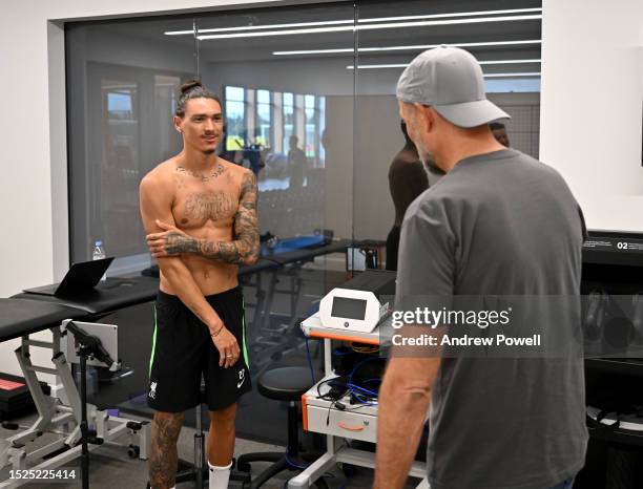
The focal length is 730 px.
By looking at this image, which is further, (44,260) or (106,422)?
(44,260)

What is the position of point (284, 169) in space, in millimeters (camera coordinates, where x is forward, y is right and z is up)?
(3725, -190, 383)

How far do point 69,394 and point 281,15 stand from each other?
209 cm

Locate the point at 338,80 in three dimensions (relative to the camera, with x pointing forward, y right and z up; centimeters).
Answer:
(351, 8, 79)

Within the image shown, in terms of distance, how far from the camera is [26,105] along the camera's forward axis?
4.27 m

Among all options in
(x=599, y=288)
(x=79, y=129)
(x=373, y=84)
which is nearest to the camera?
(x=599, y=288)

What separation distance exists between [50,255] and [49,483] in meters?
1.51

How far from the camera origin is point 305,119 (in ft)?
11.8

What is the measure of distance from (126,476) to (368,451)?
111 centimetres

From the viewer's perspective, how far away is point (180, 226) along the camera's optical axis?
276cm

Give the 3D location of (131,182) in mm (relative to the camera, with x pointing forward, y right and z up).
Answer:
(4141, -1076, 355)

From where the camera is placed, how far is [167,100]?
13.1 ft

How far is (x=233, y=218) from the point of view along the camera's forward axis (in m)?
2.86

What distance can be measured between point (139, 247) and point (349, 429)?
187cm

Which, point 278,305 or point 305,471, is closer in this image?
point 305,471

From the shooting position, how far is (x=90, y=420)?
3.60 metres

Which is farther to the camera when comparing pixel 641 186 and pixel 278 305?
pixel 278 305

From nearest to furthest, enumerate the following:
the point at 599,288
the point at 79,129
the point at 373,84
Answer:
the point at 599,288 → the point at 373,84 → the point at 79,129

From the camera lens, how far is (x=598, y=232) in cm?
265

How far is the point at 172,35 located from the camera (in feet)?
12.9

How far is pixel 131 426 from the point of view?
3.54 metres

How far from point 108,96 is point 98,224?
74cm

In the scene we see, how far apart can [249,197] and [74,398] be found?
4.24 feet
